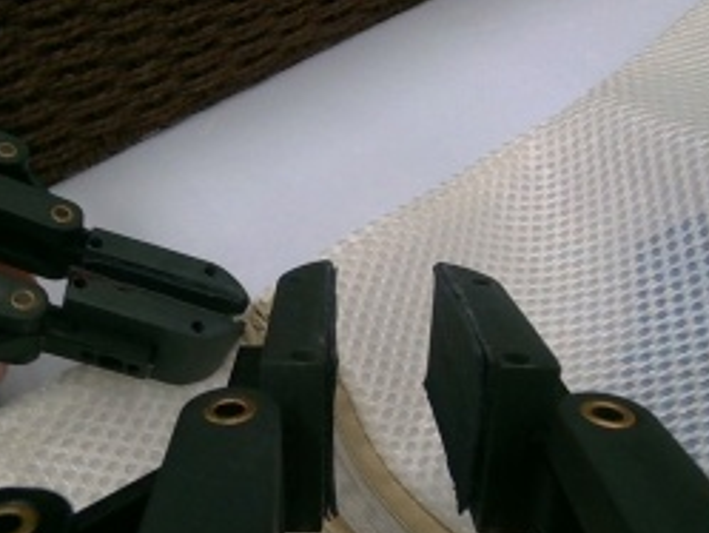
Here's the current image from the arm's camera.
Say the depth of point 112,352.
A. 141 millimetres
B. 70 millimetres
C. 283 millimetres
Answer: A.
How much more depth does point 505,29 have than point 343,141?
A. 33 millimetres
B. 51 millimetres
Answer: B.
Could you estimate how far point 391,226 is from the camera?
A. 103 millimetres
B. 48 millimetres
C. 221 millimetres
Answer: C.
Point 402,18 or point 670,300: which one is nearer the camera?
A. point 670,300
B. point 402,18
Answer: A.
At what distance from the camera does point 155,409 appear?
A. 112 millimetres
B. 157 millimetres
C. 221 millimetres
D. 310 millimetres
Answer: B.
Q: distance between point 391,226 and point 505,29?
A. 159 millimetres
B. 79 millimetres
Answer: A.
